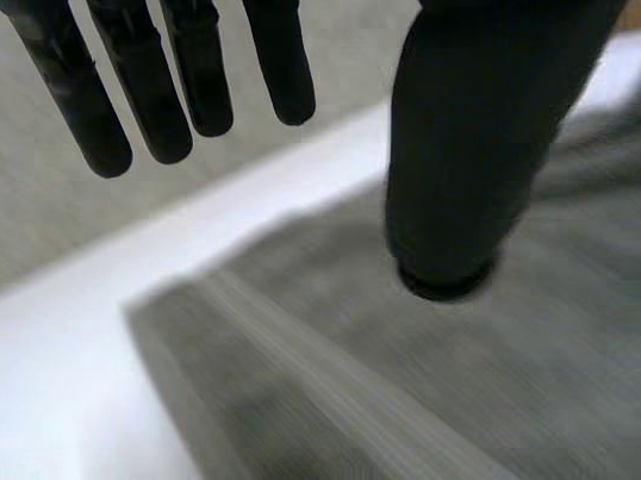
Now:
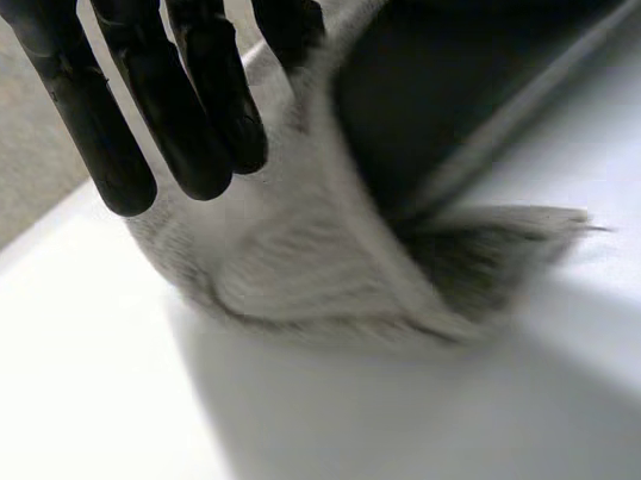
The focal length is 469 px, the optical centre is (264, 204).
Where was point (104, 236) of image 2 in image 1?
[52, 343]
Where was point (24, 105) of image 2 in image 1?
[6, 200]
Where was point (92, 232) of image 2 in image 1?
[41, 335]
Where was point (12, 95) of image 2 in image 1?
out of view
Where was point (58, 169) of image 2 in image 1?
[20, 259]
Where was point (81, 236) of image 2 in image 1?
[30, 335]
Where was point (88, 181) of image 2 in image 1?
[44, 275]
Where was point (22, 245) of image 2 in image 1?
out of view
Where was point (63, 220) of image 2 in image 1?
[14, 312]
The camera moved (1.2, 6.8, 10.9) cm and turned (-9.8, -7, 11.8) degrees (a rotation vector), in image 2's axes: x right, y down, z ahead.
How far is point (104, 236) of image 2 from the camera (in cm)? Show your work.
Same point in image 1: (52, 343)
Lens distortion: small
Without the rotation = (52, 343) rotated by (9.8, 7, -11.8) degrees = (146, 287)
Disparity in y = 287 − 236 = 51 px
Pixels from centre = 287 − 204 = 83 px
Depth = (focal length × move down − pixels from centre × move ahead) ÷ disparity = (469 × 6.8 − 83 × 10.9) ÷ 51 = (3189.2 − 904.7) ÷ 51 = 2284.5 ÷ 51 = 44.8 cm
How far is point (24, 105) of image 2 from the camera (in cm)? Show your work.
Same point in image 1: (6, 200)
Lens distortion: small
Without the rotation = (6, 200) rotated by (9.8, 7, -11.8) degrees = (71, 167)
Disparity in y = 167 − 105 = 62 px
Pixels from centre = 167 − 204 = -37 px
Depth = (focal length × move down − pixels from centre × move ahead) ÷ disparity = (469 × 6.8 − (-37) × 10.9) ÷ 62 = (3189.2 − (-403.3)) ÷ 62 = 3592.5 ÷ 62 = 57.9 cm
